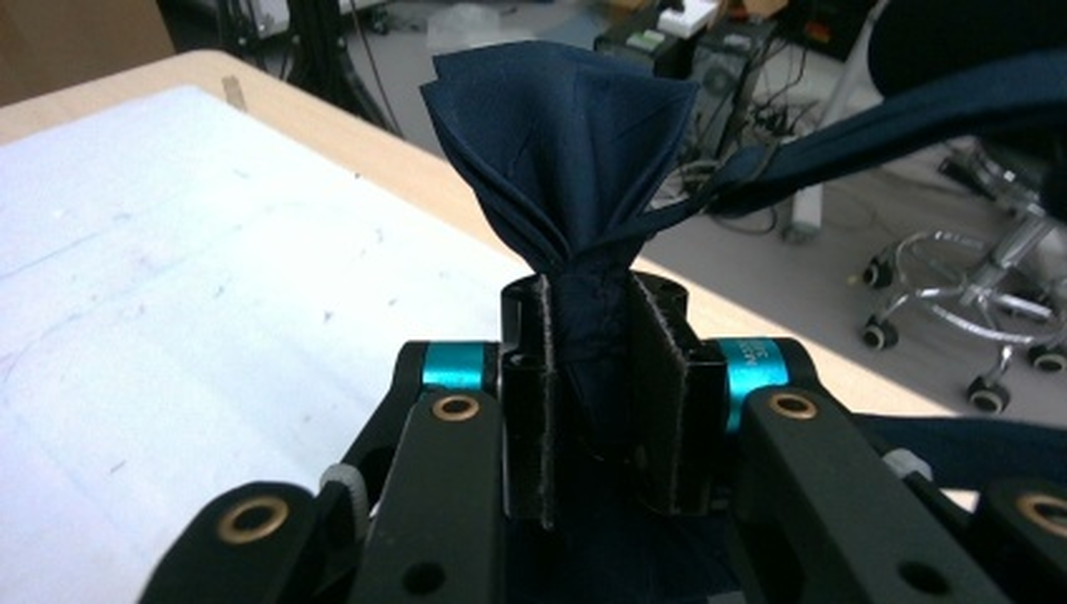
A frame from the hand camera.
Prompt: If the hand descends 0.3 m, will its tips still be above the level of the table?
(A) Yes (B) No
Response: B

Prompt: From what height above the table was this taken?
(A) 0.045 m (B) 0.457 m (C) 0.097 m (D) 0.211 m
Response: D

